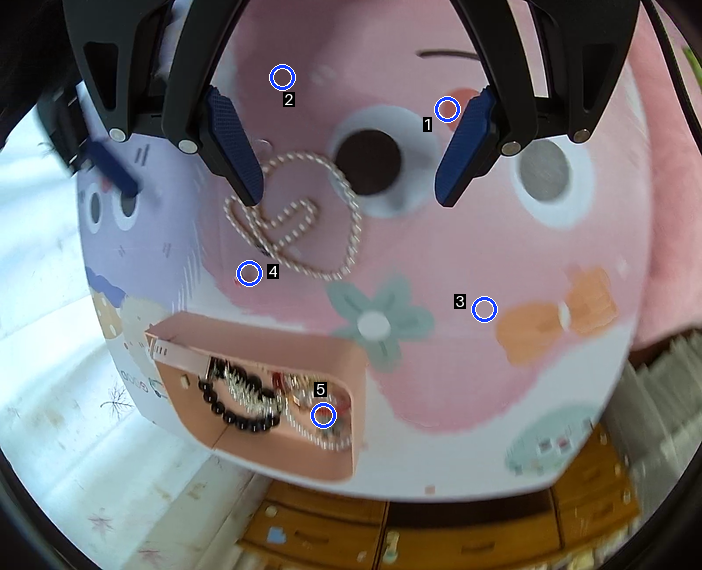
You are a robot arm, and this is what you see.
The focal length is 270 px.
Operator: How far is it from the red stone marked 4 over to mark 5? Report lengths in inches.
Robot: 5.1
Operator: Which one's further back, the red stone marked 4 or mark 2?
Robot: red stone marked 4
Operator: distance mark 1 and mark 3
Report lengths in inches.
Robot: 4.9
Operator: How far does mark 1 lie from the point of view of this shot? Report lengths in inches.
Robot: 5.1
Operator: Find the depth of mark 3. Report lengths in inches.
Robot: 6.2
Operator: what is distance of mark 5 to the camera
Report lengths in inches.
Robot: 8.0
